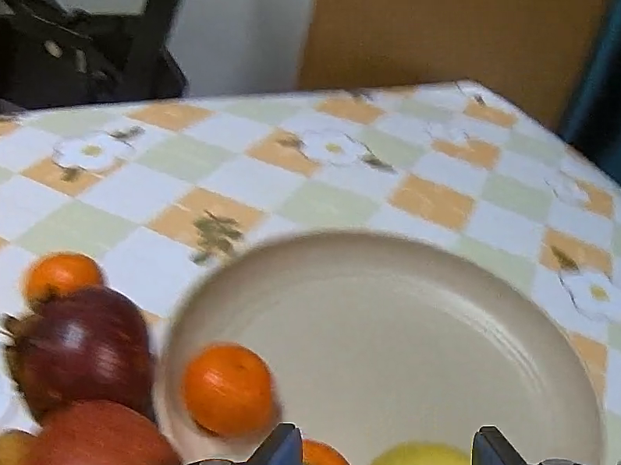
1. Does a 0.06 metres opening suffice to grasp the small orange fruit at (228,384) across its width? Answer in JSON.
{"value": true}
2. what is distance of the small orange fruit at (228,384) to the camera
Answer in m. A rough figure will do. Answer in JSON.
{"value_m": 0.22}
